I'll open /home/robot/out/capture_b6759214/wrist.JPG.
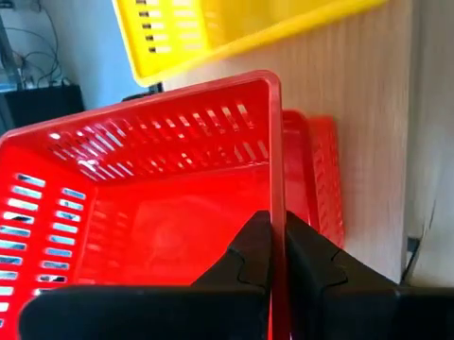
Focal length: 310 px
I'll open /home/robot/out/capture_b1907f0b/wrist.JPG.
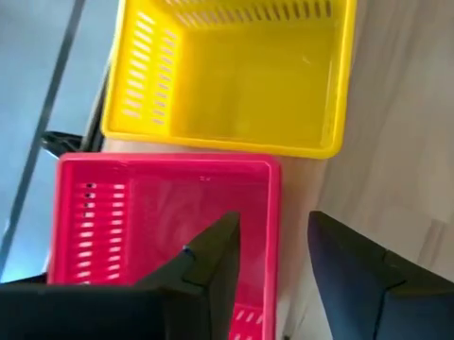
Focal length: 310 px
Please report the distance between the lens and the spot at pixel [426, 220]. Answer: Roughly 21.2 centimetres.
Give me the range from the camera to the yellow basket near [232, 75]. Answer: Roughly 25.9 centimetres.
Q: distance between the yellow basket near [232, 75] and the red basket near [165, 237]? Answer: Roughly 15.1 centimetres.
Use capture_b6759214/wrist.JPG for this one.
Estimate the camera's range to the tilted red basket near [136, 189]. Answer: Roughly 21.1 centimetres.
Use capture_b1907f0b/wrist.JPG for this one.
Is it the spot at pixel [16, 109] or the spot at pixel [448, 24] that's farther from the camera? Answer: The spot at pixel [16, 109].
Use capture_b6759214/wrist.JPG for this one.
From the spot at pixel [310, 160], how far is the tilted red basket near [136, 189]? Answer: Roughly 11.9 centimetres.
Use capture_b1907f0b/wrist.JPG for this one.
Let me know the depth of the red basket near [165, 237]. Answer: Roughly 27.3 centimetres.
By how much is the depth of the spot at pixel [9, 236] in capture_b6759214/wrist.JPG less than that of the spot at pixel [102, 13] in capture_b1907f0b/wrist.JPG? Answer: 144.9 centimetres.
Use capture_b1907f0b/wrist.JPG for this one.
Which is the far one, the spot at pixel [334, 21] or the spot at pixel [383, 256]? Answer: The spot at pixel [334, 21].
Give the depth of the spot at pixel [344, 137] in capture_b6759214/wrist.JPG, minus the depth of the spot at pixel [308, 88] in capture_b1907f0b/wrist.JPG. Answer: -5.6 centimetres.
